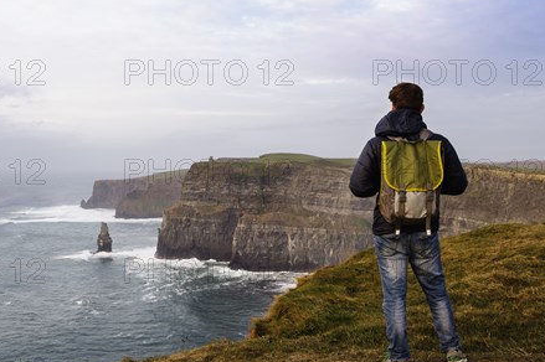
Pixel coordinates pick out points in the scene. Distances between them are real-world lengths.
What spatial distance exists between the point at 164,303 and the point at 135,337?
14.9 metres

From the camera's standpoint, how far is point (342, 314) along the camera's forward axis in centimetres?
1151

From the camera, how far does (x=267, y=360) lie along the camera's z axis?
7389 mm

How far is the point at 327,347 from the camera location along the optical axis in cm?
798

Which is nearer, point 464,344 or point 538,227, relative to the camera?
point 464,344

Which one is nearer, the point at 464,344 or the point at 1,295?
the point at 464,344

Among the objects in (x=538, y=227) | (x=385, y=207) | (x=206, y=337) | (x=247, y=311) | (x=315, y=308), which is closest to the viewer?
(x=385, y=207)

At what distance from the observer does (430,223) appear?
19.2 feet

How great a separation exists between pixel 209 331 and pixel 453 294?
45.0 meters

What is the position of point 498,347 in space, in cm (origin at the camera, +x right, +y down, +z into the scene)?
(348, 258, 730)

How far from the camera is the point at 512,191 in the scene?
3149 inches

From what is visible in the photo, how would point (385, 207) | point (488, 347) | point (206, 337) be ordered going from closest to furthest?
point (385, 207)
point (488, 347)
point (206, 337)

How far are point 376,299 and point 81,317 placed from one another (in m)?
50.9

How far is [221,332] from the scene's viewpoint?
51.5 metres

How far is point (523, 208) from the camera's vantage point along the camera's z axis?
77.2 meters

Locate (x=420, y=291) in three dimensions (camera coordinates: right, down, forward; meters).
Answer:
(3.96, 3.00, 12.68)

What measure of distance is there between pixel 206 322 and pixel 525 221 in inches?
2120

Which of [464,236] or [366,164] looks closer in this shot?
[366,164]

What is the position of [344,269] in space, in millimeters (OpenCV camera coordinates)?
(2658, 3311, 17392)

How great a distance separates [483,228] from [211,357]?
15454 millimetres

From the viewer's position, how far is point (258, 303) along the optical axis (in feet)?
211

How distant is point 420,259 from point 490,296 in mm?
5470

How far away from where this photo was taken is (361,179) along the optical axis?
6054 mm
